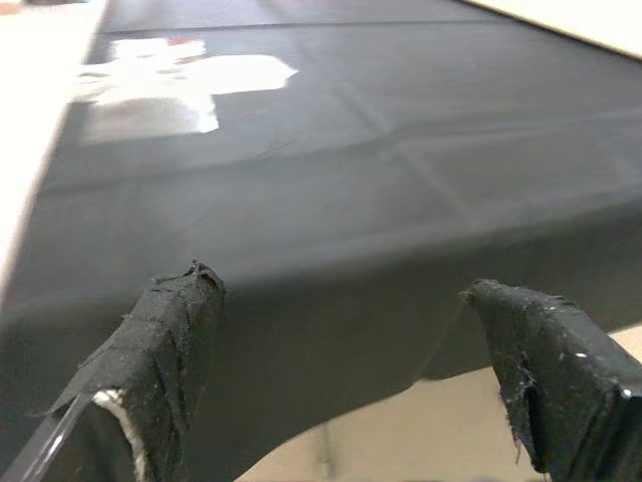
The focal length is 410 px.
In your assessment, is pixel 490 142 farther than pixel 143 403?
Yes

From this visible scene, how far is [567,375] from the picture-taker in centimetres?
6.7

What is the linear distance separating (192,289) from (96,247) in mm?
83

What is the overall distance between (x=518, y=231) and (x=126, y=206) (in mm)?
159

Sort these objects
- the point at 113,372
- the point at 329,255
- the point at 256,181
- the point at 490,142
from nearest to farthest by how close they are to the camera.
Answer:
the point at 113,372, the point at 329,255, the point at 256,181, the point at 490,142

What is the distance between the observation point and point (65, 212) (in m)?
0.161

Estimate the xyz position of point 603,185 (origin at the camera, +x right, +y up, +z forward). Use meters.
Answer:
(0.132, 0.027, 0.189)

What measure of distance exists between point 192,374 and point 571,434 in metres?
0.068

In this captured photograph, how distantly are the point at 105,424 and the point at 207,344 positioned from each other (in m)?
0.034

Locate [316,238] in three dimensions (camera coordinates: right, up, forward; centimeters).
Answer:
(-0.2, 0.1, 15.5)

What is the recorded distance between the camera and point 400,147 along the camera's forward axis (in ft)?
0.678

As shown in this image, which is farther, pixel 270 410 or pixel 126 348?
pixel 270 410

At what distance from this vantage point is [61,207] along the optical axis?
0.536 feet

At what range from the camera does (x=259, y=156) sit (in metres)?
0.194

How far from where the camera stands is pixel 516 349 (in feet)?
0.271

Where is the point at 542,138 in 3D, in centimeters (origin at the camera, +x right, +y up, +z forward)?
(12.1, 5.7, 22.0)

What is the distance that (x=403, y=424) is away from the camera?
16.5 centimetres

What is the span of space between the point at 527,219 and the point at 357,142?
0.290ft

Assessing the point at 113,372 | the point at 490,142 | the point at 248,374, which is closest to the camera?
the point at 113,372

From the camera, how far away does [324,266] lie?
14.6 cm

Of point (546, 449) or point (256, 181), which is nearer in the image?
point (546, 449)

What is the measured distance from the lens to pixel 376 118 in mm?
229

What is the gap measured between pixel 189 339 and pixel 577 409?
6.8 centimetres
